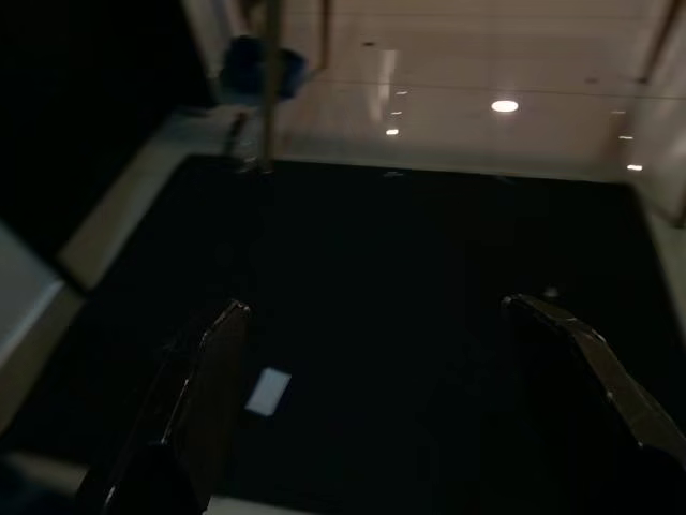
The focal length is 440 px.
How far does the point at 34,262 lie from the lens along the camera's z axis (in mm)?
933

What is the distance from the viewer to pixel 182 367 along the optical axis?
0.071 meters

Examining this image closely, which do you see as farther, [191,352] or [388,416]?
[388,416]

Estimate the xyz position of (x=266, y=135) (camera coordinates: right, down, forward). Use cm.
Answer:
(-22.7, -32.8, 119.4)

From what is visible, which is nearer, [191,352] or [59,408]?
[191,352]

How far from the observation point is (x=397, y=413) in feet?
2.734

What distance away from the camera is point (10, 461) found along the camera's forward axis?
2.774 ft

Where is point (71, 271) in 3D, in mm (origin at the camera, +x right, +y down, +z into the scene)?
(-656, 36, 1028)

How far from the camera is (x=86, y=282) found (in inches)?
42.76

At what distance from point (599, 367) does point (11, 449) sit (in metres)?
1.122

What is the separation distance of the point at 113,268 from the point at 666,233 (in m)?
1.357

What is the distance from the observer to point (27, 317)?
0.928 metres

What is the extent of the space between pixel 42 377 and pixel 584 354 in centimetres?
114.4

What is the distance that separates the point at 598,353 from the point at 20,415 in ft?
3.728

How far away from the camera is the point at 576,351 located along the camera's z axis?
0.079 m

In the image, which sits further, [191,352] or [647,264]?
[647,264]

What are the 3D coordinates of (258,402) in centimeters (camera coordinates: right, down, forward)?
(-18.1, 29.0, 87.1)

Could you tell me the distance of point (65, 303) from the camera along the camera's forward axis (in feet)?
3.299

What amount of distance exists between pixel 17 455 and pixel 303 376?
22.73 inches

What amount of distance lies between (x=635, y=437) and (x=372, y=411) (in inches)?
32.28

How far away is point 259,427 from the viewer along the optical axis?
846mm
